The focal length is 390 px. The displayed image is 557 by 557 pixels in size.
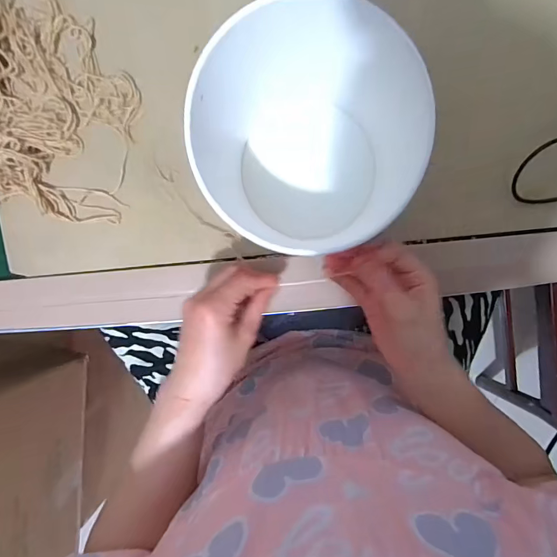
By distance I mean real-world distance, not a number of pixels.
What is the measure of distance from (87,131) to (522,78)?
46.3 cm

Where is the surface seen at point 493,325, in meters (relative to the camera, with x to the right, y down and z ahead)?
(0.672, 0.151, 1.145)

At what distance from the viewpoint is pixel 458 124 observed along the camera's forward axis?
1.679 feet

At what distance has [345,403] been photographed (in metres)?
0.358

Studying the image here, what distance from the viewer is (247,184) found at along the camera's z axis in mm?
398

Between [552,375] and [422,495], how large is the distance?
0.673 metres

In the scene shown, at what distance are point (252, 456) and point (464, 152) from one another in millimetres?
460

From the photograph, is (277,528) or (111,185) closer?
(277,528)

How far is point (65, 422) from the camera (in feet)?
2.189

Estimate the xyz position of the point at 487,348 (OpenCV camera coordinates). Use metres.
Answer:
(0.664, 0.227, 1.154)

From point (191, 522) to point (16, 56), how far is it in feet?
1.448

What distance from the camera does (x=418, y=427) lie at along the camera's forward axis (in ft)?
1.054

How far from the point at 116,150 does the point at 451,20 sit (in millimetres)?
419

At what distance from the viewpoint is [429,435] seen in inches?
12.23

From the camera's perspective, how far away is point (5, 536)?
0.536 meters

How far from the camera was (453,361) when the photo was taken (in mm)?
317

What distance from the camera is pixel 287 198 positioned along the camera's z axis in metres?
0.402

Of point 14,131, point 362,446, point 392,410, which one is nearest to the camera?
point 362,446

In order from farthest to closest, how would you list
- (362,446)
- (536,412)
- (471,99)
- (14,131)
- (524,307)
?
(524,307), (536,412), (471,99), (14,131), (362,446)

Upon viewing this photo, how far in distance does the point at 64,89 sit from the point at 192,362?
0.961ft

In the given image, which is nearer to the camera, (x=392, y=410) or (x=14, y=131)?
(x=392, y=410)

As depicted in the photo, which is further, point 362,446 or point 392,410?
point 392,410

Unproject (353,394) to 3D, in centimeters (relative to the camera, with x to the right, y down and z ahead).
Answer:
(7.6, 11.7, 37.2)
